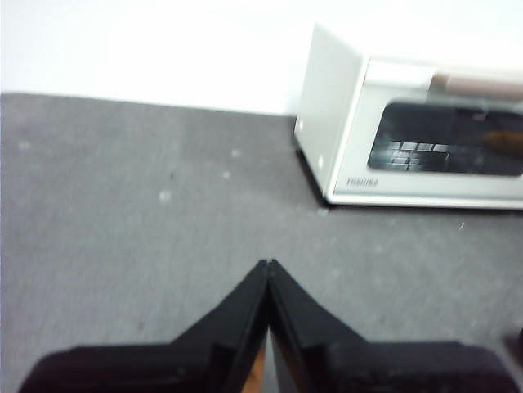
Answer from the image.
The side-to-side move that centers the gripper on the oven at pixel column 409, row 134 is 16.4 cm right.
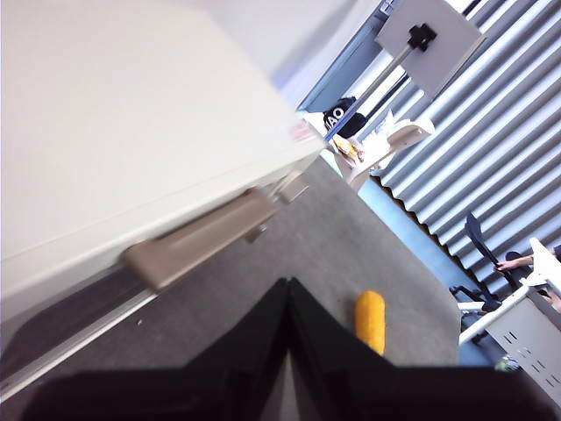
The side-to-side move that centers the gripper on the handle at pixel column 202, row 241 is 5.1 cm left.
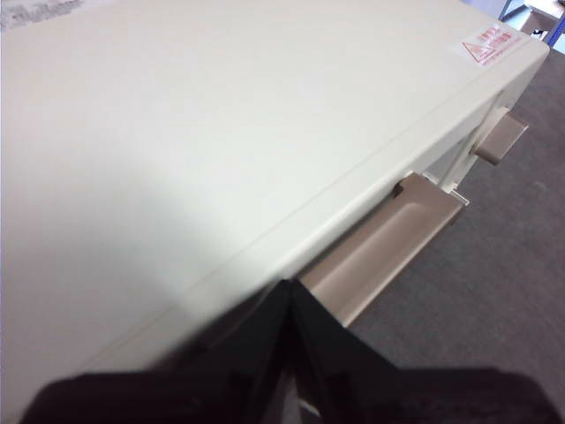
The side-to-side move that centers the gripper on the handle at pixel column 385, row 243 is 3.7 cm right.
